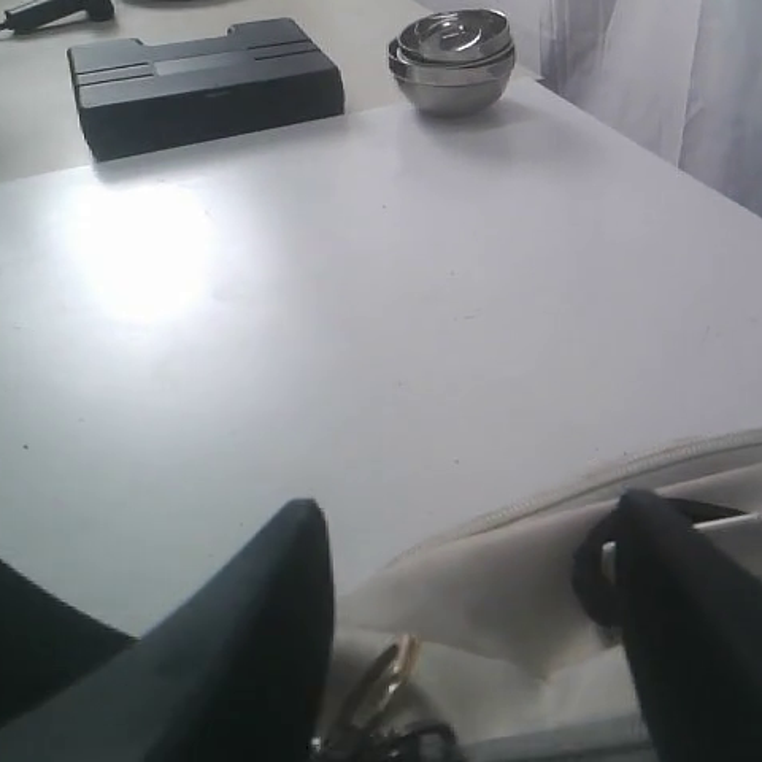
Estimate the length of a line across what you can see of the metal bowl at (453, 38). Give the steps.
True size ≈ 12.6 cm
Edges: (399, 37), (510, 37)
Size in pixels = 510 − 399 = 111 px
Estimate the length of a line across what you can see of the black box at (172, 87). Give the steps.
True size ≈ 27.5 cm
Edges: (76, 106), (327, 58)
Size in pixels = √((327 − 76)² + (106 − 58)²) = 256 px
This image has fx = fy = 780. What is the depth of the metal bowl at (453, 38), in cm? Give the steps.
Depth = focal length × true size ÷ size in pixels = 780 × 12.6 ÷ 111 = 88.5 cm
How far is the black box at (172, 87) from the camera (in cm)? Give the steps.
Depth = focal length × true size ÷ size in pixels = 780 × 27.5 ÷ 256 = 83.8 cm
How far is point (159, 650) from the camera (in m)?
0.079
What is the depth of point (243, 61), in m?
0.912
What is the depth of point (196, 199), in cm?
75.3
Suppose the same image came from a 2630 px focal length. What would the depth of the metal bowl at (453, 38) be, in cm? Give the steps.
Depth = focal length × true size ÷ size in pixels = 2630 × 12.6 ÷ 111 = 298.5 cm
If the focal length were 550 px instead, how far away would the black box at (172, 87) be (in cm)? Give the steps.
Depth = focal length × true size ÷ size in pixels = 550 × 27.5 ÷ 256 = 59.1 cm
